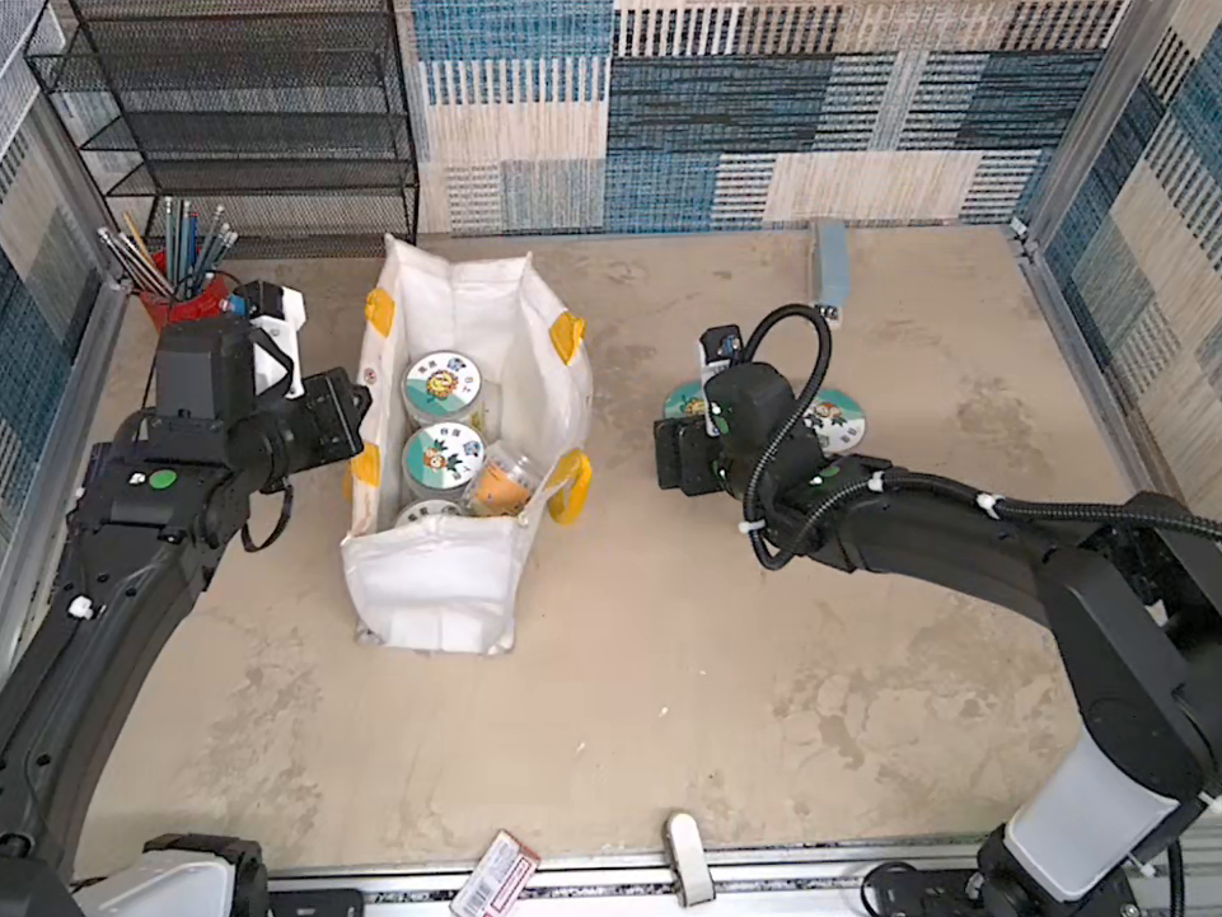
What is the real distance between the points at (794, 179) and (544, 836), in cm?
80.3
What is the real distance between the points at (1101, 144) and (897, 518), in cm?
74.3
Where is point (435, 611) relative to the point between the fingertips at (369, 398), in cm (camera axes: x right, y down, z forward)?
4.8, 20.1, 7.4
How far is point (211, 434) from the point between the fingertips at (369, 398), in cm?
22.0
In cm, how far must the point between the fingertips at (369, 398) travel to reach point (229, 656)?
30.3
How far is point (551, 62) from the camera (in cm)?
108.1
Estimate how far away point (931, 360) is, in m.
1.117
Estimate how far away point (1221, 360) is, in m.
0.949
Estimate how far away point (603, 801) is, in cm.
82.2
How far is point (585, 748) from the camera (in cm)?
84.4
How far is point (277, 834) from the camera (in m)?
0.805
